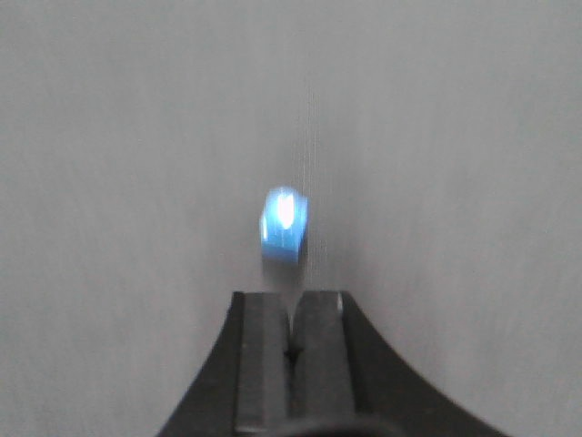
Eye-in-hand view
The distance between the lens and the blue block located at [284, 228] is 31.6 centimeters.
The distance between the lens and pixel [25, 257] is 36.3 centimeters.
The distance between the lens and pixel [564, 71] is 45.1 centimeters.
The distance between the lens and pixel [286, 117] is 42.2 centimeters.
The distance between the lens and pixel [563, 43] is 46.9 centimeters.
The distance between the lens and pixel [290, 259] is 36.3 centimeters.
